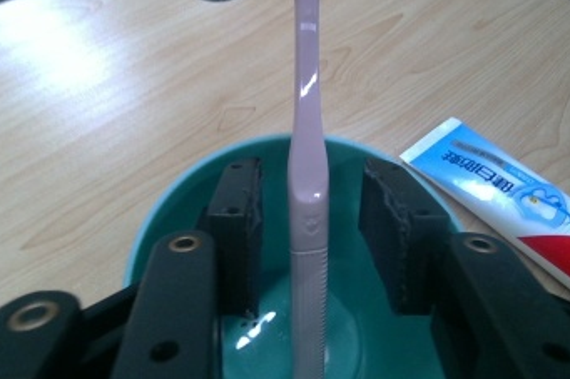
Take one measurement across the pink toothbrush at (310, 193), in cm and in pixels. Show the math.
True span ≈ 1.0 cm
Opposite edges: (288, 193), (328, 193)
Span in the image = 328 − 288 = 40 px
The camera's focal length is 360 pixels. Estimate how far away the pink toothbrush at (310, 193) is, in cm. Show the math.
Depth = focal length × true span / span in the image = 360 × 1.0 / 40 = 9.0 cm
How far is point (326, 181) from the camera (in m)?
0.09
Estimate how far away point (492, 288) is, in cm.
6.2
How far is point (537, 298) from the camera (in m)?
0.06
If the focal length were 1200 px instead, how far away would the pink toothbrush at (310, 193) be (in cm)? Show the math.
Depth = focal length × true span / span in the image = 1200 × 1.0 / 40 = 30.0 cm
